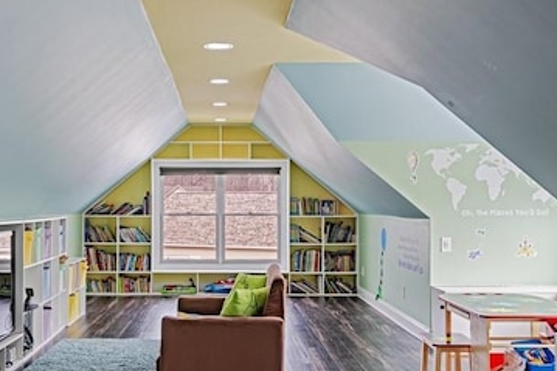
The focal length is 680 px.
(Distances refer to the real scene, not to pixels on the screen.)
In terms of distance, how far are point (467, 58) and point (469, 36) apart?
0.21 meters

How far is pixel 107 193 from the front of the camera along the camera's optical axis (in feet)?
33.3

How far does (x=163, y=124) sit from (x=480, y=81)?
557 cm

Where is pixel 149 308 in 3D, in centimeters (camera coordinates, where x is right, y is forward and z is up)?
(-167, 871, -159)

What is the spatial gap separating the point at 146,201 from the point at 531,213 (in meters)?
5.62

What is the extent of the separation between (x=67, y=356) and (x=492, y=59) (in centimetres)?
430

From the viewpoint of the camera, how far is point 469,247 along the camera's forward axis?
6.56 meters

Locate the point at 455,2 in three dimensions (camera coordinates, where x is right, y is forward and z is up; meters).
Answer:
(0.66, 2.70, 0.69)

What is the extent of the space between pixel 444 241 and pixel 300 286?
3.92 meters

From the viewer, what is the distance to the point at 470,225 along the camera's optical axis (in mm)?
6565

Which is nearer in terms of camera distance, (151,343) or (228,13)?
(228,13)

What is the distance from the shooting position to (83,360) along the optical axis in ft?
18.0

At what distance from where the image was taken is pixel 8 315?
5.18 m

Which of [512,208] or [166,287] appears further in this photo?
[166,287]

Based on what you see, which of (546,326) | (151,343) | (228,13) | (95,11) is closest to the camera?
(95,11)

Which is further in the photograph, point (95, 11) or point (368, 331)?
point (368, 331)

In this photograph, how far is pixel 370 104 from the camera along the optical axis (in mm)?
6420

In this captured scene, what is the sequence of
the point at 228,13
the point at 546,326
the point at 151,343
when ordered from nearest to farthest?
the point at 228,13 → the point at 546,326 → the point at 151,343

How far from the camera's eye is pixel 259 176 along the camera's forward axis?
10.4 meters

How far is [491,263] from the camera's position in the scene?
656 centimetres

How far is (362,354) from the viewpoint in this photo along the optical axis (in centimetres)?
606

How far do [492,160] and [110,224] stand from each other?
5803 mm

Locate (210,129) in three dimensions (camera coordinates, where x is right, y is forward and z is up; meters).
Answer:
(-1.03, 10.30, 0.84)
